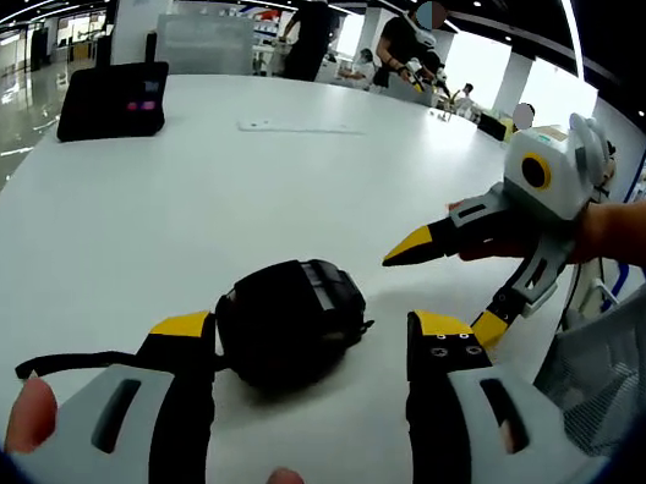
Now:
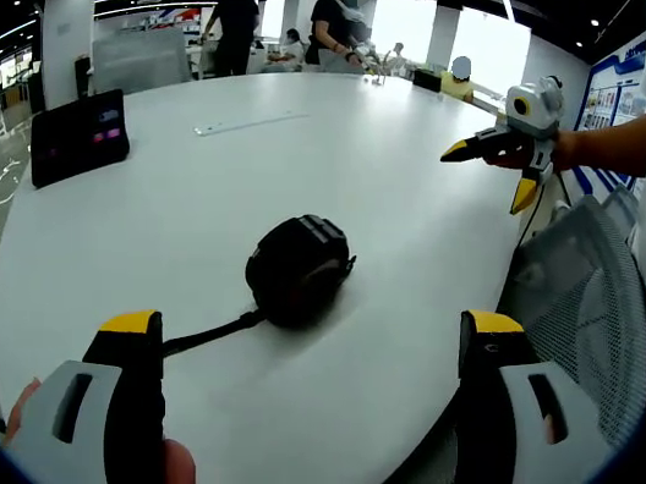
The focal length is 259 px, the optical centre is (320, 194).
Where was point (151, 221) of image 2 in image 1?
[153, 208]
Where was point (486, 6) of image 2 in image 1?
[558, 60]
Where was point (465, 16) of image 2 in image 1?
[537, 67]
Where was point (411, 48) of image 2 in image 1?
[480, 91]
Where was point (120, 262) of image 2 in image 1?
[106, 241]
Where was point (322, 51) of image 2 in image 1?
[392, 76]
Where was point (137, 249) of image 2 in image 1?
[127, 234]
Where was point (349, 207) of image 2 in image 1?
[383, 250]
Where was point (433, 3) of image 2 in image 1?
[508, 48]
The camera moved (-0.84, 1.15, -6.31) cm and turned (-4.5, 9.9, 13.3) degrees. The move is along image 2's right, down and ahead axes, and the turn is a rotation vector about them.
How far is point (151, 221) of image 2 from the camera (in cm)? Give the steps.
Match in image 1: (153, 208)
Lens distortion: too large to triangulate
Depth ≈ 28.8 cm
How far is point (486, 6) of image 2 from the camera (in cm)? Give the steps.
Match in image 1: (558, 60)
Lens distortion: too large to triangulate
Depth ≈ 333.2 cm
